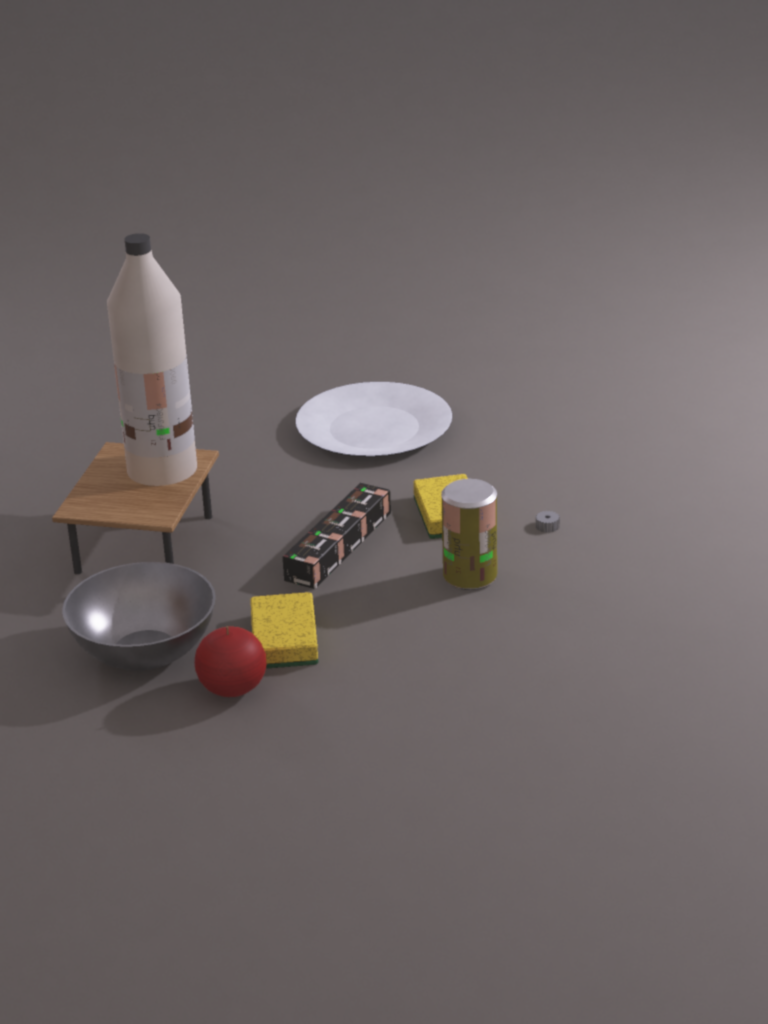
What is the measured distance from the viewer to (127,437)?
2318 mm

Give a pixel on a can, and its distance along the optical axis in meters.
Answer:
(469, 534), 2.226 meters

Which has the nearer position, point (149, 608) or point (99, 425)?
point (149, 608)

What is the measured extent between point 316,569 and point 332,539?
0.055m

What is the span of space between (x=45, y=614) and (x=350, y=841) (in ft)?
1.859

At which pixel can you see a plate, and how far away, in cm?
[373,418], 265.2 cm

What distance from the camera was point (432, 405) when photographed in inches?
104.59

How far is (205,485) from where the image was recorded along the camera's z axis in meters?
2.410

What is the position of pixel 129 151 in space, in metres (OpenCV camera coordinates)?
(-0.493, -0.698, 3.642)

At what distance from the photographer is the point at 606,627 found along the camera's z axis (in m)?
2.194

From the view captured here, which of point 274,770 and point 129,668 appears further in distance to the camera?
point 129,668

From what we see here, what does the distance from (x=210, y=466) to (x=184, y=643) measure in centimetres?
34.1

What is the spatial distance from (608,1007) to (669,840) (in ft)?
0.778

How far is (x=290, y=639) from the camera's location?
2146 mm

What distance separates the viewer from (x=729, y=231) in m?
3.198

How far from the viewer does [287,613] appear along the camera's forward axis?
2.192 meters

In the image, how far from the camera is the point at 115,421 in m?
2.680

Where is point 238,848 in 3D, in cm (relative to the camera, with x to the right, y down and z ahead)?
(-14.6, 33.7, 188.2)

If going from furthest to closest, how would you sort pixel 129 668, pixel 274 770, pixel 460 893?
1. pixel 129 668
2. pixel 274 770
3. pixel 460 893
